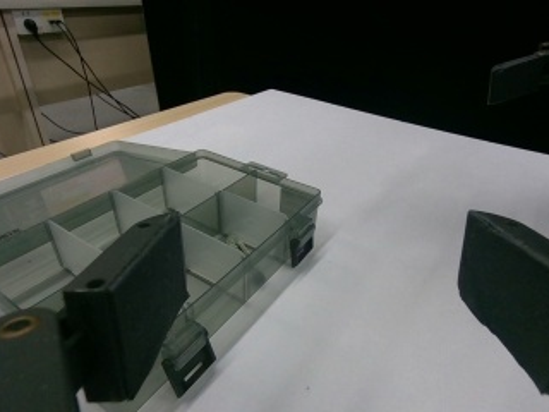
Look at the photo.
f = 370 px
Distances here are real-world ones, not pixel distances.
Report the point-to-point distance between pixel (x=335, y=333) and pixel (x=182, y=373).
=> roughly 9.2cm
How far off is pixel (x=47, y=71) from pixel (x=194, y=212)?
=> roughly 150.7cm
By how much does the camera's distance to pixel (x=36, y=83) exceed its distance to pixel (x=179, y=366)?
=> roughly 125.2cm
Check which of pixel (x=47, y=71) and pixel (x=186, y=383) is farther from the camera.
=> pixel (x=47, y=71)
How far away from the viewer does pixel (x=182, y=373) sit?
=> roughly 18.6cm
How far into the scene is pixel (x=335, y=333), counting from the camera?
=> roughly 22.7cm
